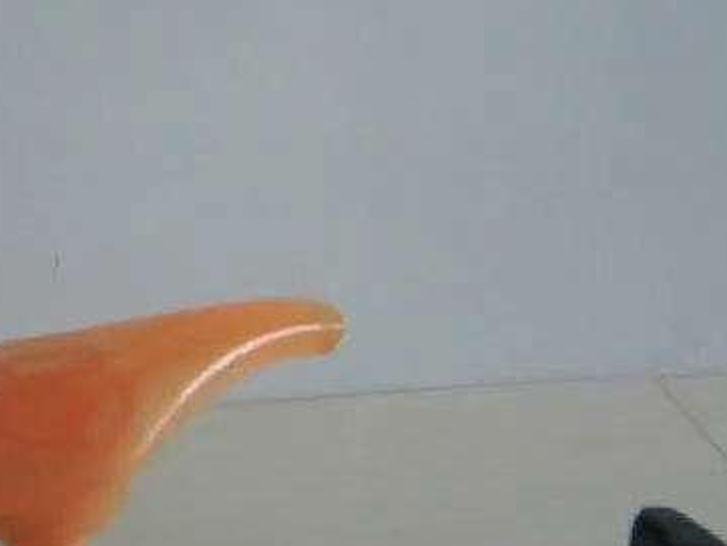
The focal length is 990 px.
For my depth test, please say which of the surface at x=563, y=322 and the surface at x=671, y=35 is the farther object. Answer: surface at x=563, y=322
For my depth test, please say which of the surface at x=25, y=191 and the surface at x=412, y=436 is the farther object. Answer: surface at x=412, y=436
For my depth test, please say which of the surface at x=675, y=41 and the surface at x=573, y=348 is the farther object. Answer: surface at x=573, y=348
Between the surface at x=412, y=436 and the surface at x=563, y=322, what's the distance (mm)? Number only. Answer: 117
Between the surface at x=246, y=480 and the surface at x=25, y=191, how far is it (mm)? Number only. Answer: 185
